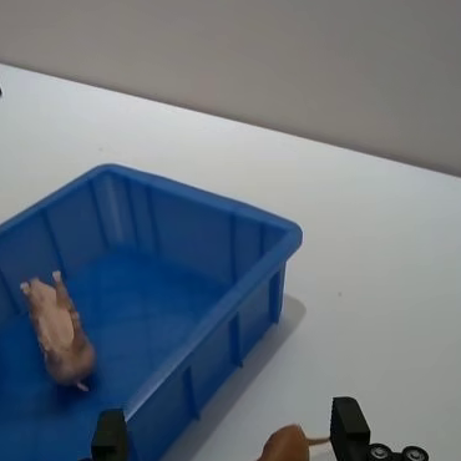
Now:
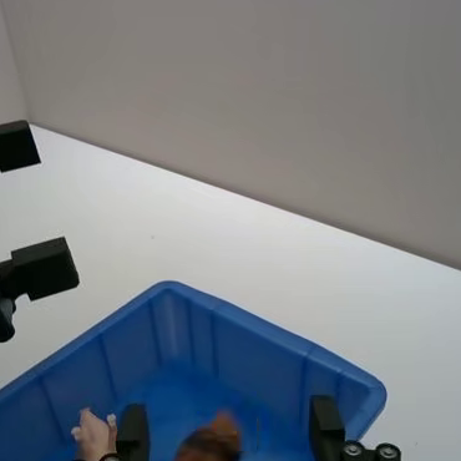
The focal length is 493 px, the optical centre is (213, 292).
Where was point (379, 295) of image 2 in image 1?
[313, 184]
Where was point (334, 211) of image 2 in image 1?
[274, 115]
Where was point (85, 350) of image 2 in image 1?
[30, 224]
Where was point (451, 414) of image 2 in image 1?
[372, 270]
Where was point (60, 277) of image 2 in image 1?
out of view
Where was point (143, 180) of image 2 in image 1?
[91, 101]
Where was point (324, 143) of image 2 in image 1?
[259, 47]
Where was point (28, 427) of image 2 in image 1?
out of view
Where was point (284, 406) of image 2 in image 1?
[220, 270]
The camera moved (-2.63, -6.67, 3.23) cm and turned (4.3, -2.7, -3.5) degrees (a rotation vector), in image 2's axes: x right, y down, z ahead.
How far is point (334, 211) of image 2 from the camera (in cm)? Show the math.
Same point in image 1: (274, 115)
Lens distortion: small
Corrected for the turn = (274, 115) rotated by (-4.3, 2.7, 3.5) degrees = (305, 159)
Shift in y = 159 - 211 = -52 px
Pixels from centre = 159 - 292 = -133 px
Depth = (focal length * move down - pixels from centre * move ahead) / shift = (493 * (-6.67) - (-133) * 3.23) / (-52) = (-3288.31 - (-429.59)) / (-52) = -2858.72 / (-52) = 55.0 cm
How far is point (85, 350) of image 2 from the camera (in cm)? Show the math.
Same point in image 1: (30, 224)
Lens distortion: small
Corrected for the turn = (30, 224) rotated by (-4.3, 2.7, 3.5) degrees = (61, 252)
Shift in y = 252 - 350 = -98 px
Pixels from centre = 252 - 292 = -40 px
Depth = (focal length * move down - pixels from centre * move ahead) / shift = (493 * (-6.67) - (-40) * 3.23) / (-98) = (-3288.31 - (-129.2)) / (-98) = -3159.11 / (-98) = 32.2 cm
